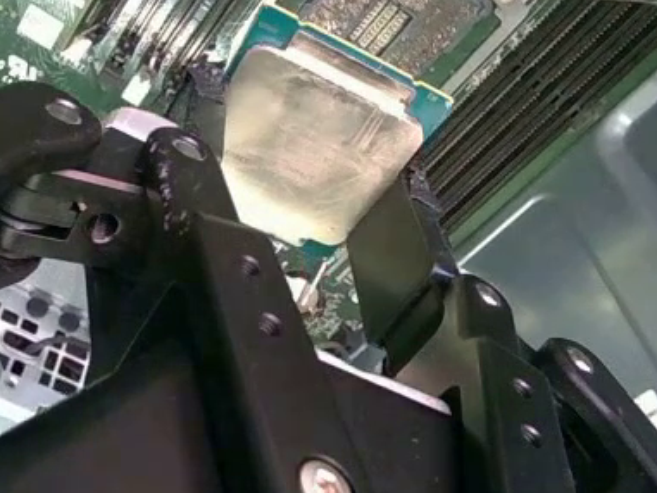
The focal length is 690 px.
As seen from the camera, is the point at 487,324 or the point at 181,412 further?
the point at 487,324

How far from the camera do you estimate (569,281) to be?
24.2cm

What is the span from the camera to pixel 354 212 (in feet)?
0.516

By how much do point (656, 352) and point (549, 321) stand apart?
0.041 meters

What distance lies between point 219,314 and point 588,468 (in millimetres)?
65

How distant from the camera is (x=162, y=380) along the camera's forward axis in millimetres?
73

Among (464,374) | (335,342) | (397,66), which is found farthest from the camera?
(335,342)

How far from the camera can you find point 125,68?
8.76 inches

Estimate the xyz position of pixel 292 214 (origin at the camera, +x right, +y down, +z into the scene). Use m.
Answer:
(-0.008, -0.007, 0.157)

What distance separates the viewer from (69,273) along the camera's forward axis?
310 mm

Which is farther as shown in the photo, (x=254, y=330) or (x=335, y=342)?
(x=335, y=342)

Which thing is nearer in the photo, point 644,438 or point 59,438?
point 59,438

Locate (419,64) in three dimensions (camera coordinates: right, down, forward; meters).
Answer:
(0.032, -0.064, 0.239)

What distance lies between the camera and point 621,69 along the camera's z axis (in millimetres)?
245

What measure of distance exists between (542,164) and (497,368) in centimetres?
18.7

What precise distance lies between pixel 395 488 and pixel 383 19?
18.2 cm

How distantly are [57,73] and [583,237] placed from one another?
194mm

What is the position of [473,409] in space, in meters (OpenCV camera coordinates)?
(0.019, 0.021, 0.093)

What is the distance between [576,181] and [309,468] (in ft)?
0.725

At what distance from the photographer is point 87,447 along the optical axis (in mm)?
61

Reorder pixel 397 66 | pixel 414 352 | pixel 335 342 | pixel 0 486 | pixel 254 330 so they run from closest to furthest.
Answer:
pixel 0 486, pixel 254 330, pixel 414 352, pixel 397 66, pixel 335 342

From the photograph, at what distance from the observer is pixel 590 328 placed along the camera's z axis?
0.226 metres

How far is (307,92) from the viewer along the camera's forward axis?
136 mm
